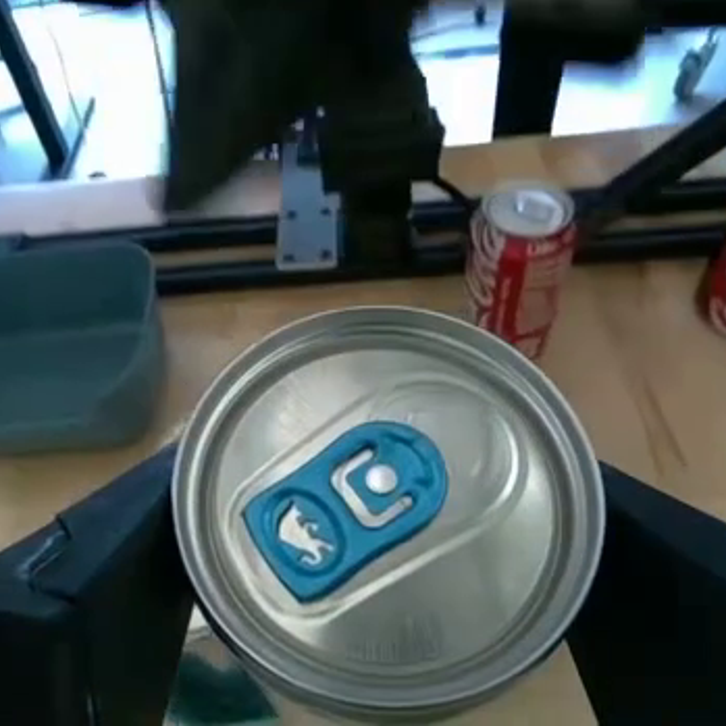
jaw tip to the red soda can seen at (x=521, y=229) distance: 13.2 inches
